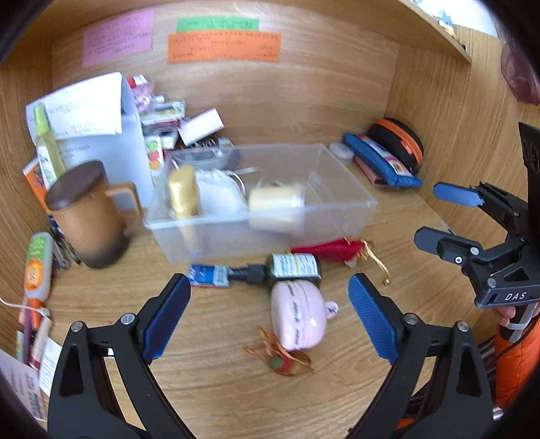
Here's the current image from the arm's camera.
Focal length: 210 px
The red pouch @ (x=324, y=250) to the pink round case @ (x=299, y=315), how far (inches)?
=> About 4.2 in.
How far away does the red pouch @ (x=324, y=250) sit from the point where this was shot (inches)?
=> About 9.1 in.
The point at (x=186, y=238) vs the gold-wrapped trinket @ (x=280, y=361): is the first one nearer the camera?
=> No.
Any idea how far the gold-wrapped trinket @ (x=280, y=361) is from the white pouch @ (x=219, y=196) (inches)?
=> About 8.1 in.
